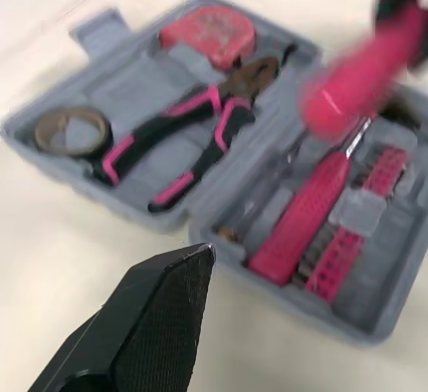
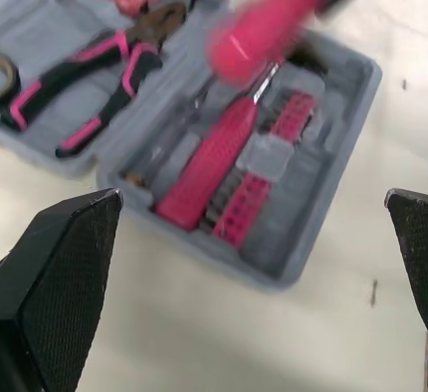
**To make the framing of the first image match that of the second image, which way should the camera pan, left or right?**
Right.

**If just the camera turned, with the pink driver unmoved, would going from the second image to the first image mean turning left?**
Yes.

